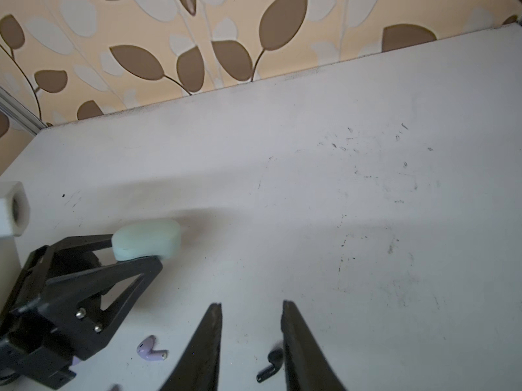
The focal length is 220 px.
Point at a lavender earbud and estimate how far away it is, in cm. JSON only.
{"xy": [150, 352], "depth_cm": 23.2}
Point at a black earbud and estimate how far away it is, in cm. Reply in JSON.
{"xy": [270, 367], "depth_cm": 19.8}
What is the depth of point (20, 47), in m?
0.503
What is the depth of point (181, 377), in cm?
5.7
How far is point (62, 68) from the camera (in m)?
0.535
